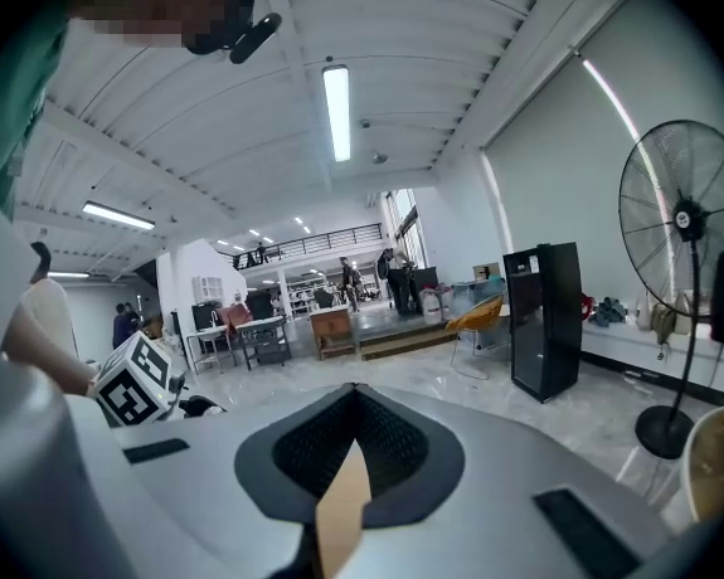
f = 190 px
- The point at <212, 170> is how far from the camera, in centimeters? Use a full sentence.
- The point at <212, 170> has a depth from the camera of 191.5 centimeters.
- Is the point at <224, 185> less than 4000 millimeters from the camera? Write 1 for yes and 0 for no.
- 1
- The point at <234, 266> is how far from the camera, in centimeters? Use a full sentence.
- Seen from the camera, the point at <234, 266> lies at a depth of 615.4 centimeters.
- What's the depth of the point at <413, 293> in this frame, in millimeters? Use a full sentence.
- The range from the camera to the point at <413, 293> is 3800 millimeters.
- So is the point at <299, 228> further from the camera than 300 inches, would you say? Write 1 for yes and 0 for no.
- 0
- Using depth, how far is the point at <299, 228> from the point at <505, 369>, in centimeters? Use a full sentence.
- The point at <299, 228> and the point at <505, 369> sit about 667.5 centimeters from each other.
